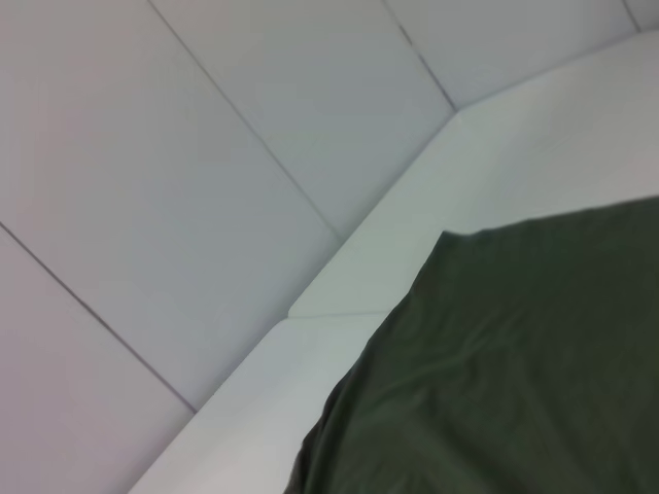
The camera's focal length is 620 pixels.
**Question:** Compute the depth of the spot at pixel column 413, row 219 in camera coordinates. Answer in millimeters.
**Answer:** 961 millimeters

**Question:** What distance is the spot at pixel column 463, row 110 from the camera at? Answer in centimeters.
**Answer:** 127.8 centimeters

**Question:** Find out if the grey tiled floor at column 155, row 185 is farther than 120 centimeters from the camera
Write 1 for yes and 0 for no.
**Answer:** 0

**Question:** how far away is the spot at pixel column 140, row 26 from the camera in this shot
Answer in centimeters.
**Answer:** 93.8 centimeters

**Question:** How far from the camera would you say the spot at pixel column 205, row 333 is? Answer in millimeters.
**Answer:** 962 millimeters

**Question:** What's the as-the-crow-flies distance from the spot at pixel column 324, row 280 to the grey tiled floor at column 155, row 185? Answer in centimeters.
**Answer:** 29.8 centimeters

